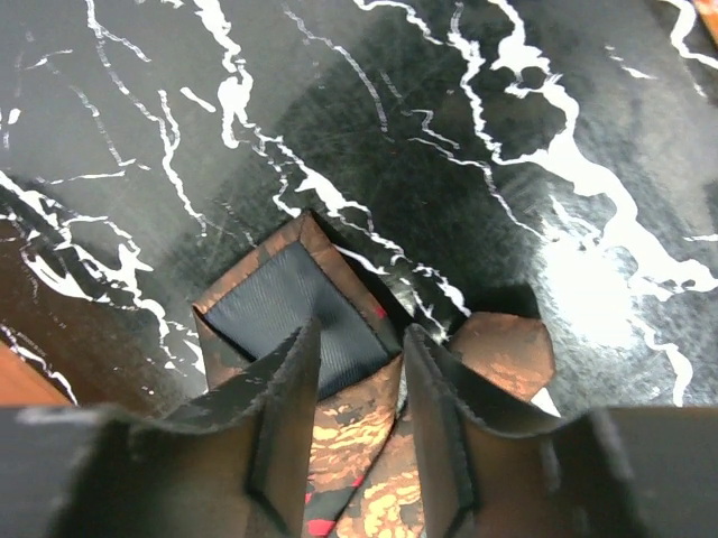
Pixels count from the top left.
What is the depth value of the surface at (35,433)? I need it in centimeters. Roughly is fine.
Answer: 3 cm from the camera.
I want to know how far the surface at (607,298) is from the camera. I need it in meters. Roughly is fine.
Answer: Around 0.13 m.
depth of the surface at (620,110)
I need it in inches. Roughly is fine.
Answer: Approximately 4 in.
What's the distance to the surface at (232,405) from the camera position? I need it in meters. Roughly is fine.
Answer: 0.08 m, roughly.
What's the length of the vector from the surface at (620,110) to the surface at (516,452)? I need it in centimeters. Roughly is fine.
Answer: I get 10 cm.
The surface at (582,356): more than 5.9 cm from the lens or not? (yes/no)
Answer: yes
